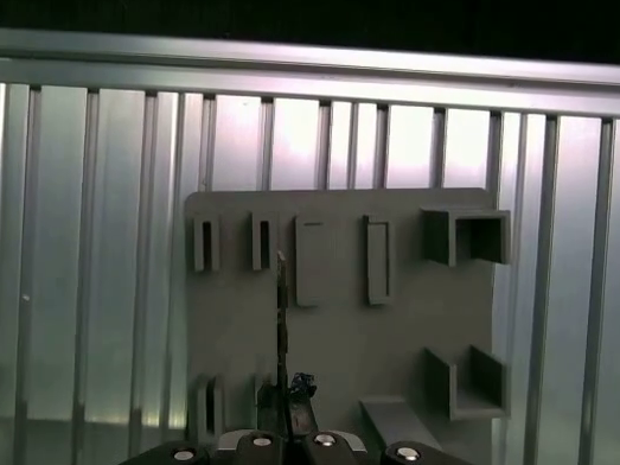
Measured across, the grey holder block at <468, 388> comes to 5.0cm.
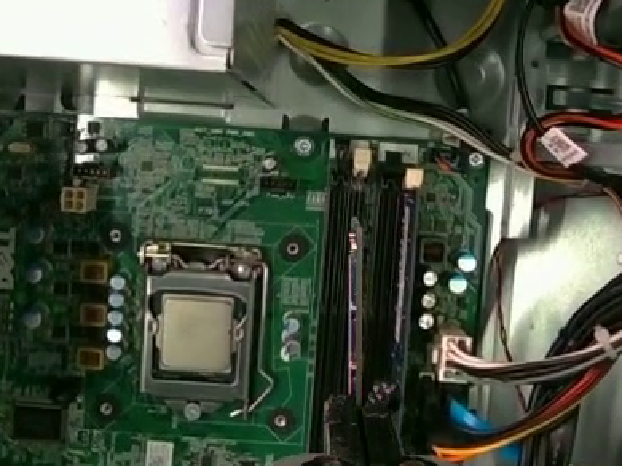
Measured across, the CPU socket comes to 4.6cm.
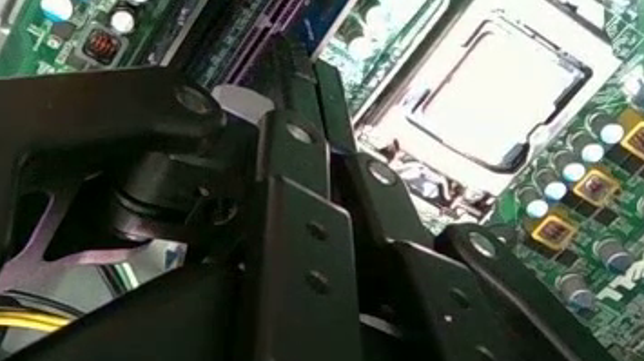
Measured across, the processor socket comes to 5.5cm.
